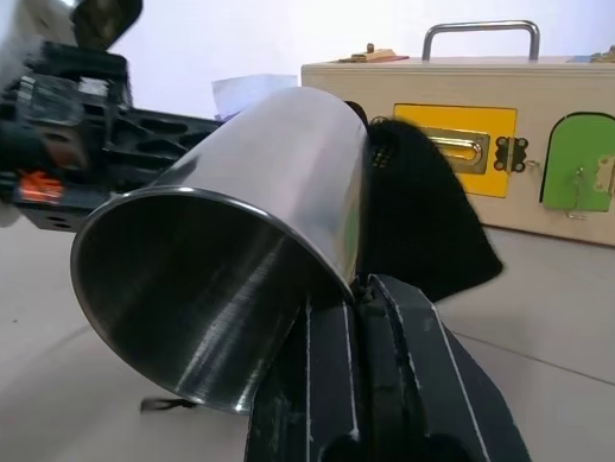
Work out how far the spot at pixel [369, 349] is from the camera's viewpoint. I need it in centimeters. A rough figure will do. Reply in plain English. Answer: About 7 cm from the camera.
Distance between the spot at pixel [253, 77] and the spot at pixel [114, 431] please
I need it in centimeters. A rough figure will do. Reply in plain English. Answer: 48 cm
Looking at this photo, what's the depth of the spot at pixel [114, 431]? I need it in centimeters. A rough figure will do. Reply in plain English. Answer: 23 cm.
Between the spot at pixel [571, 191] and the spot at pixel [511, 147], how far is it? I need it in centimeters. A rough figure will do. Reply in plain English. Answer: About 6 cm, straight-line.
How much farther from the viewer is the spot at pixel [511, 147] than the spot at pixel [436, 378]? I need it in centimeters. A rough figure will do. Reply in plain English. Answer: 32 cm behind.
